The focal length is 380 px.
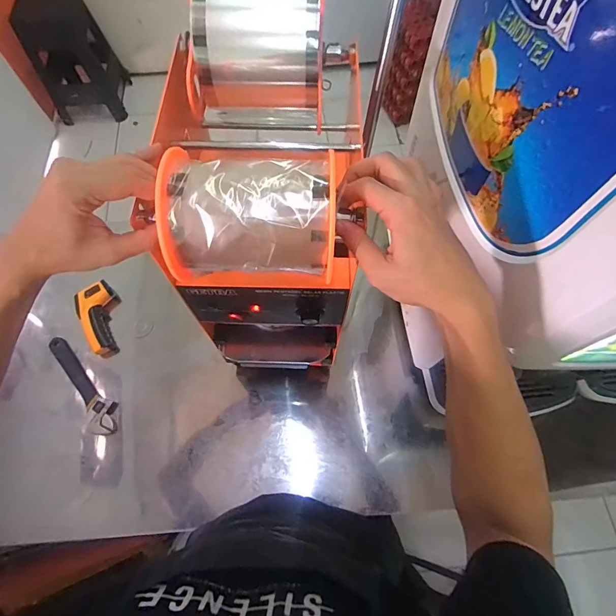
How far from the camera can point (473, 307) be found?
28.6cm

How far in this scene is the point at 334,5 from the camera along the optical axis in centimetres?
184.3

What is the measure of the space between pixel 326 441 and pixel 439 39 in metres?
0.652

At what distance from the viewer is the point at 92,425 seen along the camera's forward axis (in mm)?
711

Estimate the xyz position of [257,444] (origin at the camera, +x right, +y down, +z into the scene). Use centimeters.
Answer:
(-9.5, 25.9, 71.2)

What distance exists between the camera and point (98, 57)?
203.8 cm

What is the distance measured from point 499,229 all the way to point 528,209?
4.6 cm

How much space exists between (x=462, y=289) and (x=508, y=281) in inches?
4.12

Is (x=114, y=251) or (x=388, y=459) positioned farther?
(x=388, y=459)

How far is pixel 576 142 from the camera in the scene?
0.865 feet

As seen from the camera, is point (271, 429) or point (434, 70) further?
point (271, 429)

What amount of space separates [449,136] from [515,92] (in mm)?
138

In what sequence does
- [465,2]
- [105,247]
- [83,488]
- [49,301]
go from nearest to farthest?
[105,247] → [465,2] → [83,488] → [49,301]

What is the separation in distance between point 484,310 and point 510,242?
4.20 inches

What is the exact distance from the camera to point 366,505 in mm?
655

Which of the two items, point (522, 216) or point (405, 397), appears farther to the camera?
point (405, 397)

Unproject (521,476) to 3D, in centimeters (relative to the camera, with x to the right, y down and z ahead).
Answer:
(17.1, 13.5, 30.1)

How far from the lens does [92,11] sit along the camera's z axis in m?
1.932

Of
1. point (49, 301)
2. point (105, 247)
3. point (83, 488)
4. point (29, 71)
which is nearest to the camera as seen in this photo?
point (105, 247)

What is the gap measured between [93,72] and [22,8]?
0.369 meters

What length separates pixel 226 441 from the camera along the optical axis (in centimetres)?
71.8

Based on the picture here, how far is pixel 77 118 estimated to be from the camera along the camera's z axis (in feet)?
7.191

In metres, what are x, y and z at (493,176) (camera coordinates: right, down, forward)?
(0.181, -0.129, 0.366)
